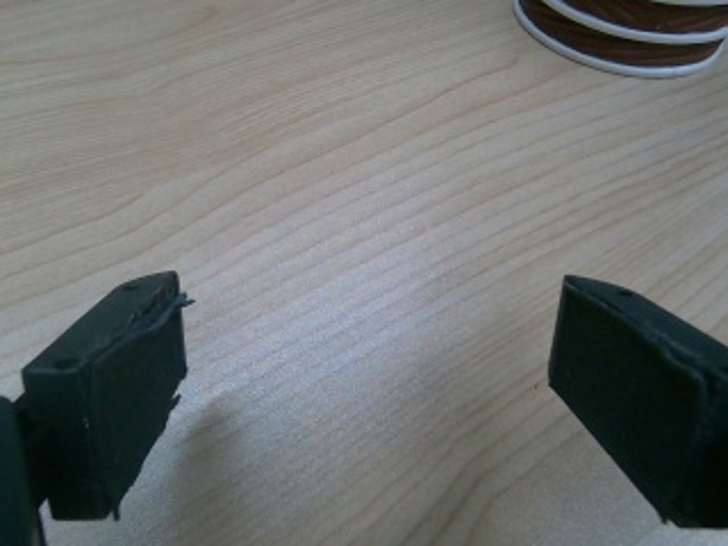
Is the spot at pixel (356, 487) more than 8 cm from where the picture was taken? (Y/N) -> Y.
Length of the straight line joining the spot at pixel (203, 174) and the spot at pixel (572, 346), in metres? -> 0.116
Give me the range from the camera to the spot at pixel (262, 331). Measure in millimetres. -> 123
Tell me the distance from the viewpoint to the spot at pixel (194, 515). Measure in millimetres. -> 97
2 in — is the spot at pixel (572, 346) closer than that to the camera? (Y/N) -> N.
